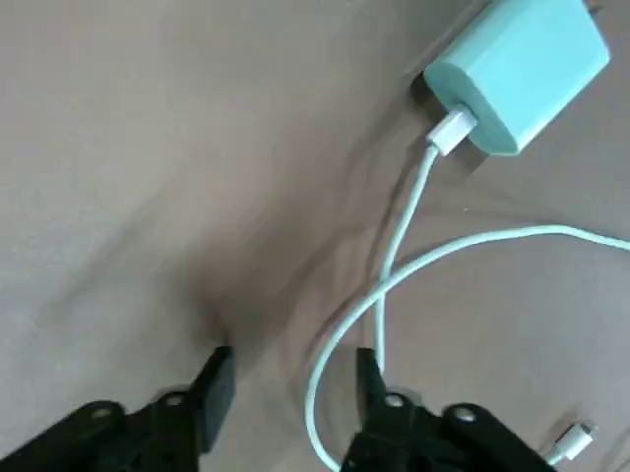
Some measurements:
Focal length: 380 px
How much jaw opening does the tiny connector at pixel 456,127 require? About 0.4 in, judging by the image.
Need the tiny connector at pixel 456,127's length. around 0.7 in
